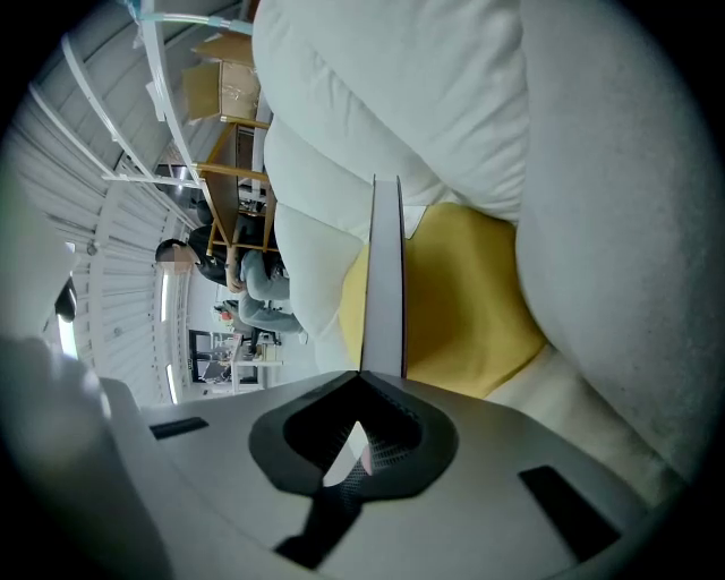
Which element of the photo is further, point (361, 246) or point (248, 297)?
point (248, 297)

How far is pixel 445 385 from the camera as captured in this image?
16.3 centimetres

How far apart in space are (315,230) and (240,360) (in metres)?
2.632

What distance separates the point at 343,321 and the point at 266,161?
1.374 feet

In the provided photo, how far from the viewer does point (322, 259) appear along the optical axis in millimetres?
417

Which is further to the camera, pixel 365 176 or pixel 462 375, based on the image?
pixel 365 176

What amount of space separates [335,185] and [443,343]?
31.9 cm

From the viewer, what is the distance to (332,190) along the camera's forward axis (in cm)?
31.4

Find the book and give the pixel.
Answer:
(387, 272)

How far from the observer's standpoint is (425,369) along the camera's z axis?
0.185 metres

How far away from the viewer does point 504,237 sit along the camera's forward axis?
149mm

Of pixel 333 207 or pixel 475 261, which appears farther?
pixel 333 207

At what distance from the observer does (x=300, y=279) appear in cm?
44.4

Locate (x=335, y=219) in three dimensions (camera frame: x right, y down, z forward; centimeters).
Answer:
(-5.1, -14.9, 37.3)

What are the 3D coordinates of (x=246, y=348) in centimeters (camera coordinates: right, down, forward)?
(-211.6, 120.8, 279.3)

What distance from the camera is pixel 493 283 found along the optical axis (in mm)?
150

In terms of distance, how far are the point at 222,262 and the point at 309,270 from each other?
1.016 meters

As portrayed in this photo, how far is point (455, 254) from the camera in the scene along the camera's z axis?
185 mm
